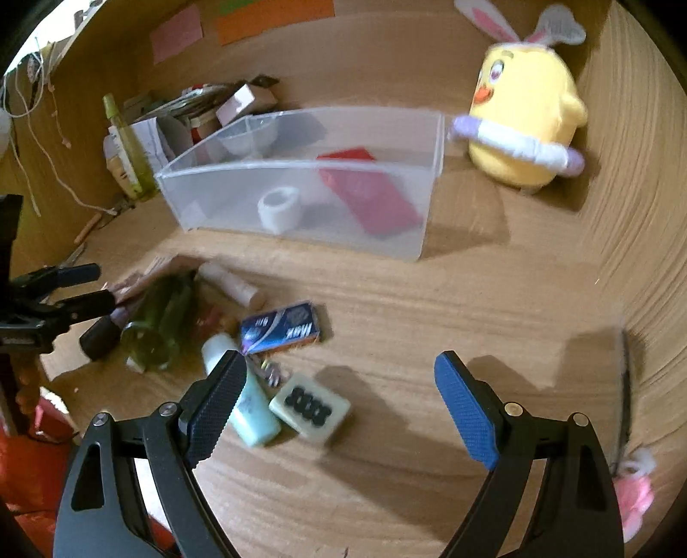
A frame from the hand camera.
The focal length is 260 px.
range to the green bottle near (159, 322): 13.3 cm
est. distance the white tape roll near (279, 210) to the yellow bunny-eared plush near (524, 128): 23.3 cm
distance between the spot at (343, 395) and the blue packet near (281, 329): 5.5 cm
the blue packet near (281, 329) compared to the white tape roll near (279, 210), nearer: the blue packet
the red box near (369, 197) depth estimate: 16.0 cm
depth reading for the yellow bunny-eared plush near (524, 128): 16.6 cm
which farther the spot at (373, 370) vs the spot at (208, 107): the spot at (208, 107)
